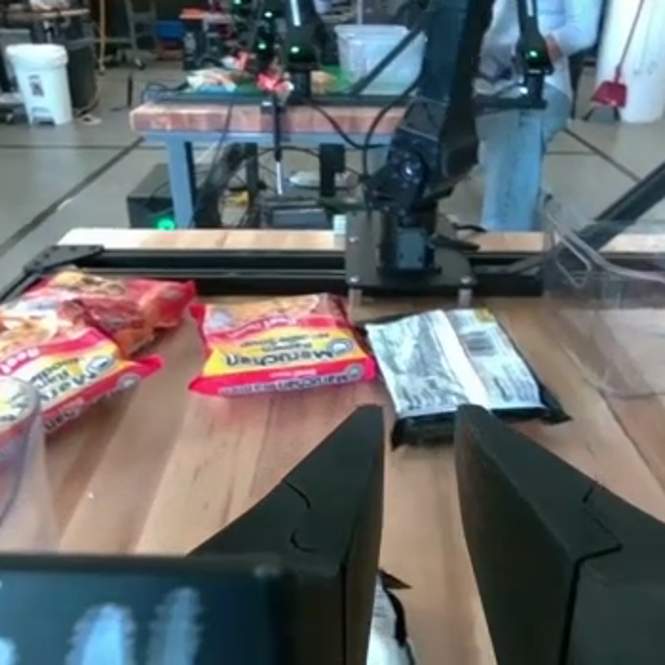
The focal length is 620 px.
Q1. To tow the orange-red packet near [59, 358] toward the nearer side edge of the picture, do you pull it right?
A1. No

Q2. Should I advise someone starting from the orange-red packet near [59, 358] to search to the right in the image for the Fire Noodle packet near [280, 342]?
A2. Yes

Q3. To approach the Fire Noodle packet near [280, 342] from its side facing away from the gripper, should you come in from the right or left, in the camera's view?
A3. Left

